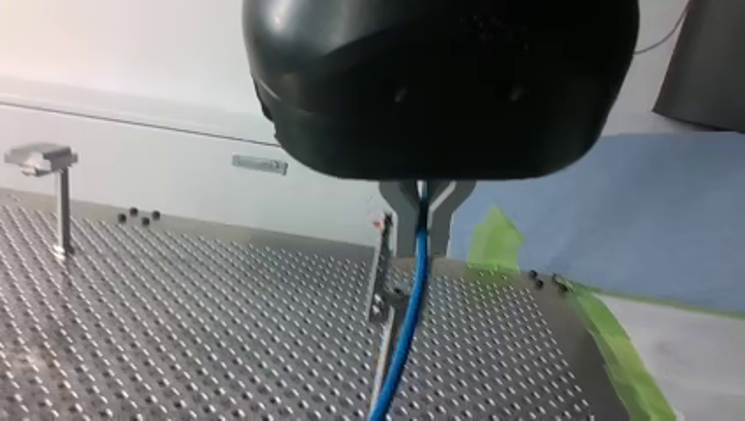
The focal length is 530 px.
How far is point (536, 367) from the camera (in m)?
0.477
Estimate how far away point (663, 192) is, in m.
0.976
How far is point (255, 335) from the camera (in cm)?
45.8
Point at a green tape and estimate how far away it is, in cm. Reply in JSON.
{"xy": [498, 237], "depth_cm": 72.6}
